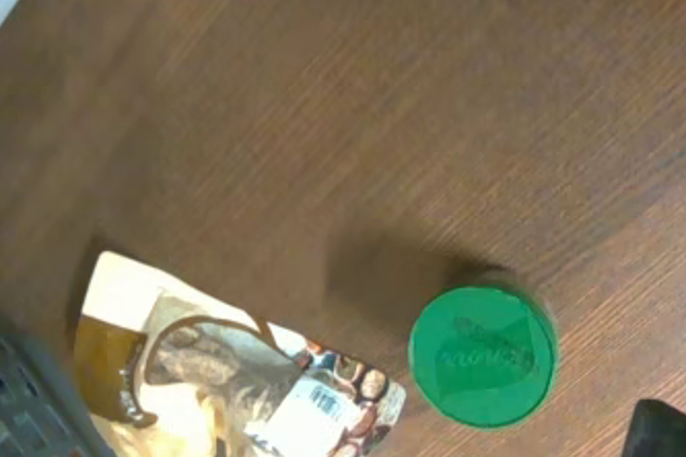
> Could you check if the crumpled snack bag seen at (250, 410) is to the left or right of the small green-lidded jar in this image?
left
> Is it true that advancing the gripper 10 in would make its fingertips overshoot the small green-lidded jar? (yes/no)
yes
